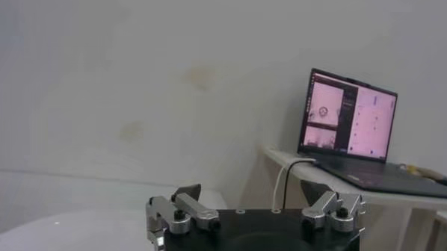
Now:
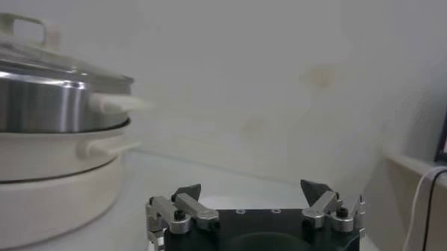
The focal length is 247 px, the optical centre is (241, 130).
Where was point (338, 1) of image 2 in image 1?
[211, 6]
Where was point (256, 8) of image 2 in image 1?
[125, 4]
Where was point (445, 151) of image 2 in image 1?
[304, 143]
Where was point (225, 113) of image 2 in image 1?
[97, 116]
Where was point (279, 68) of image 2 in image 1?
[156, 68]
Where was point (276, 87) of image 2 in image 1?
[153, 88]
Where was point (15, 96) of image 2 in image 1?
out of view
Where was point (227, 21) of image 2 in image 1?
[92, 15]
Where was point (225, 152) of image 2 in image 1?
[100, 158]
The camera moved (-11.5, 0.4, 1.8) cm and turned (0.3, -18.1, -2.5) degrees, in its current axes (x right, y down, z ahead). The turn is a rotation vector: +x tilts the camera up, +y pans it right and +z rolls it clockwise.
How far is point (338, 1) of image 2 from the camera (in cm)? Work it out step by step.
Match in image 1: (211, 6)
Lens distortion: small
With the camera's turn undone = (211, 6) rotated by (-0.3, 18.1, 2.5) degrees = (295, 6)
Disparity in x = 295 - 338 = -43 px
Pixels from centre = 295 - 241 = 54 px
Depth = (focal length * move right - pixels from centre * move ahead) / disparity = (247 * (-11.5) - 54 * 1.8) / (-43) = (-2840.5 - 97.2) / (-43) = -2937.7 / (-43) = 68.3 cm
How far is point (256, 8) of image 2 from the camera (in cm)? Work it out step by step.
Match in image 1: (125, 4)
Lens distortion: small
With the camera's turn undone = (125, 4) rotated by (-0.3, 18.1, 2.5) degrees = (215, 13)
Disparity in x = 215 - 256 = -41 px
Pixels from centre = 215 - 241 = -26 px
Depth = (focal length * move right - pixels from centre * move ahead) / disparity = (247 * (-11.5) - (-26) * 1.8) / (-41) = (-2840.5 - (-46.8)) / (-41) = -2793.7 / (-41) = 68.1 cm
